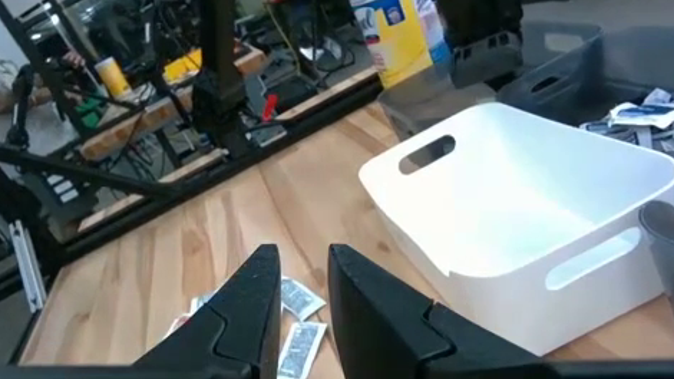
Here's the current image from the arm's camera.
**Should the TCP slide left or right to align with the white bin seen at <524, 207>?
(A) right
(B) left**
(A)

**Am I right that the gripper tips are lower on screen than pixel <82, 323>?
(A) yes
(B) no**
(B)

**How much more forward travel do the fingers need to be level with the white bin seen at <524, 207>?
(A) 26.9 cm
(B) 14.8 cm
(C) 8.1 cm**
(A)

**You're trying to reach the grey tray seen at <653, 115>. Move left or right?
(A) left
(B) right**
(B)

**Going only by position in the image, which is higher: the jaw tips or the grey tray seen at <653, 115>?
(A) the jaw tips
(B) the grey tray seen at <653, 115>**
(B)

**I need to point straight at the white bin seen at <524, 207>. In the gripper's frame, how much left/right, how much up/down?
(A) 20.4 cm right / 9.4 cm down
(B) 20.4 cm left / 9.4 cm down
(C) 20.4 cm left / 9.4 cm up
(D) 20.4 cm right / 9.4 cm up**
(A)

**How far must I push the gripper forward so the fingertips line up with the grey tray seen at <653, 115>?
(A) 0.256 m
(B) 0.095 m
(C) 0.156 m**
(A)

